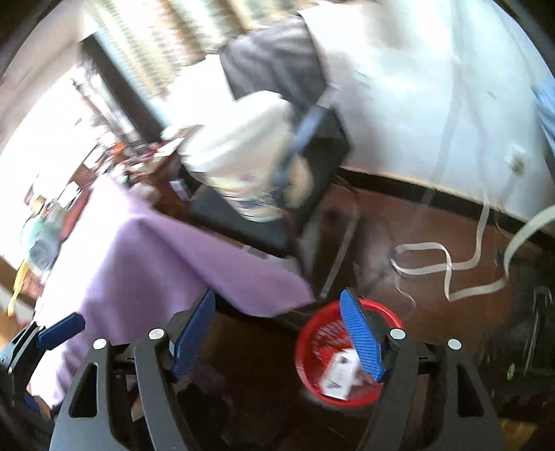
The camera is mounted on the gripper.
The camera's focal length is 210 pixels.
How far does the surface at <379, 244> lie from the point of view of this shot, in millimetres?
=> 833 mm.
Measure the surface at <231, 393> to the surface at <398, 79>, straight line. Answer in millimetres.
=> 1341 mm.
Let me check the distance from the surface at <246, 350> to the surface at <259, 126>. Answer in millimetres.
=> 845 mm.
Which one is closer up, the surface at <246, 350> or the surface at <328, 220>?
=> The surface at <246, 350>.
The surface at <272, 312> and the surface at <398, 79>: how much farther off is the second one, in millimetres?
=> 175 mm.
Hey, which is nearer the camera, the surface at <259, 126> or the surface at <231, 393>?
=> The surface at <259, 126>.
